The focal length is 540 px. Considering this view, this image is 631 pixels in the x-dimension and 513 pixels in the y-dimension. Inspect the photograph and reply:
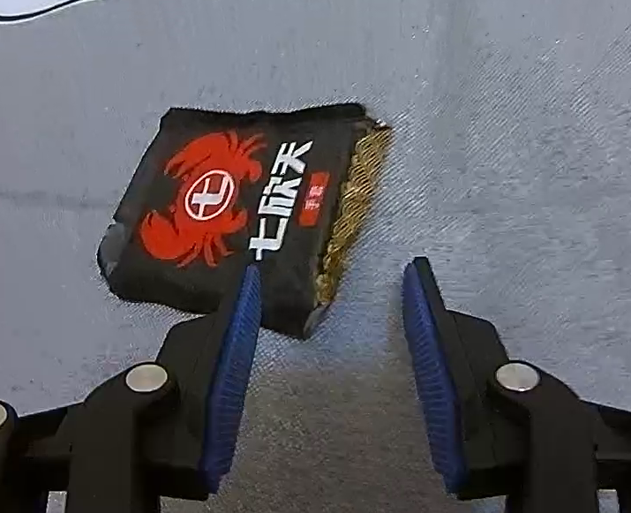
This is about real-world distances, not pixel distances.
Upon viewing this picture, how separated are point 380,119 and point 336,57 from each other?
3.3 cm

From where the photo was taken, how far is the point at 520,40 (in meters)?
0.150

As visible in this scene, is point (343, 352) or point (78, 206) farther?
point (78, 206)

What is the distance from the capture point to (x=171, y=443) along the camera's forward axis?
0.075 m

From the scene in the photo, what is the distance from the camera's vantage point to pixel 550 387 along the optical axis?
78mm

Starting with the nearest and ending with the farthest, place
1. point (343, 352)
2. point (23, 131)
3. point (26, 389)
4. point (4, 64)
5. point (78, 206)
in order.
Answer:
1. point (343, 352)
2. point (26, 389)
3. point (78, 206)
4. point (23, 131)
5. point (4, 64)

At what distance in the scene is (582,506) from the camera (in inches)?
2.25

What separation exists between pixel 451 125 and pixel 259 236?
6.2 centimetres

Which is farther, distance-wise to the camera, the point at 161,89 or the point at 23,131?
the point at 23,131

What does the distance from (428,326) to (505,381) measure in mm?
22

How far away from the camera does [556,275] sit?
12.1cm

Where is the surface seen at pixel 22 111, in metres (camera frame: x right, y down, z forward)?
(-0.144, -0.064, 0.230)

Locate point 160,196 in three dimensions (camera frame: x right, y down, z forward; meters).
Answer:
(-0.051, -0.018, 0.171)

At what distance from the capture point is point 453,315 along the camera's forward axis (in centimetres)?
10.0

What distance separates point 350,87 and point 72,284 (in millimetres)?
116

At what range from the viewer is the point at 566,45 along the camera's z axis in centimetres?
14.2

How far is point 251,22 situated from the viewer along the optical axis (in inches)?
7.76

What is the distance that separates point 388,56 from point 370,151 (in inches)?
1.53

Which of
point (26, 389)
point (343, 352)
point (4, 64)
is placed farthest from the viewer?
point (4, 64)

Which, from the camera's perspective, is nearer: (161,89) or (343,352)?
(343,352)

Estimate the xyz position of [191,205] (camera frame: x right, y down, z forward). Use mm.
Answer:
(-38, -15, 163)

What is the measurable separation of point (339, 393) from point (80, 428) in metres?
0.071

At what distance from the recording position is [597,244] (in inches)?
4.68
